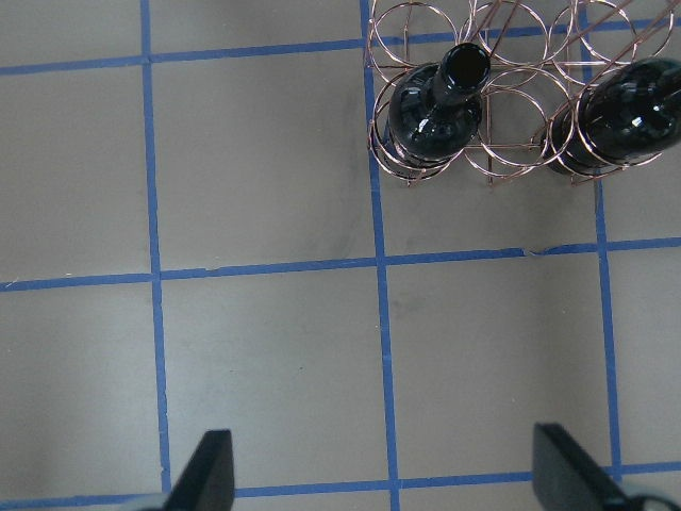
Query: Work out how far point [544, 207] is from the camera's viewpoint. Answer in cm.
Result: approximately 52.8cm
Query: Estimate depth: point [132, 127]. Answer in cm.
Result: approximately 53.8cm
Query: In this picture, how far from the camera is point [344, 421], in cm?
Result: approximately 52.8cm
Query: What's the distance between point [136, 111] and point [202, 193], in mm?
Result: approximately 116mm
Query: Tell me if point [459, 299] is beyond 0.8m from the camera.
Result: no
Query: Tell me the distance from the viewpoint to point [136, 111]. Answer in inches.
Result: approximately 21.2in
